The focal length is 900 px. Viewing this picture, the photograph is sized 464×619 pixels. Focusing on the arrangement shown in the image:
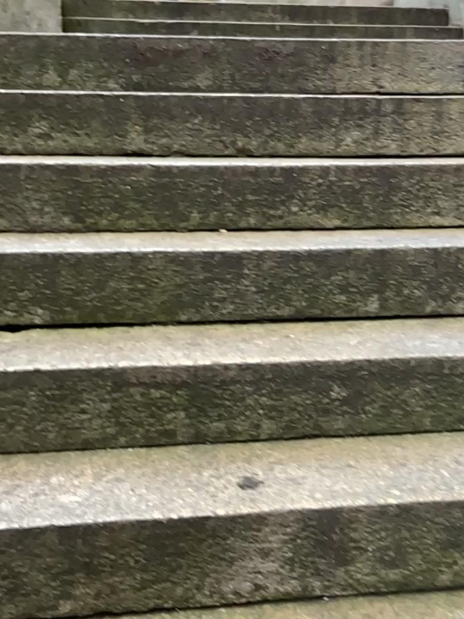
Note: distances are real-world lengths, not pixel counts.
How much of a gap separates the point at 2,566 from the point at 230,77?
1819 mm

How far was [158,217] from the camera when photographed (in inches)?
85.3

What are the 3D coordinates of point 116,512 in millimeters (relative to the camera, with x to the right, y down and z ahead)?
(-185, 324, 1432)

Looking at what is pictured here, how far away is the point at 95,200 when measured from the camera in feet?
7.24

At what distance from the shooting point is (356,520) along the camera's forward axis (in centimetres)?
145

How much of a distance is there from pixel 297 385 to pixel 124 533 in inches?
18.9

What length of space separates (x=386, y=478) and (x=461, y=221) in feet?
2.97

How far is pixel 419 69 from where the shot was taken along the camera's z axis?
2.91 metres

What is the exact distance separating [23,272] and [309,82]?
1249mm

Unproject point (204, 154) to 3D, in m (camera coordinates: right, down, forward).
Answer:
(-0.07, -0.40, 2.37)

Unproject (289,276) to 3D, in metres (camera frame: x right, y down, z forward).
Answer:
(0.13, -0.07, 2.00)

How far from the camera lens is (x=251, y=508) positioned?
1446 mm

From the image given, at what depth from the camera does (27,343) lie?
182 centimetres

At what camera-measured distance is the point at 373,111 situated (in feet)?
8.65

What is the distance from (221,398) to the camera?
5.59ft

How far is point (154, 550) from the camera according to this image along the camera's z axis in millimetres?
1408
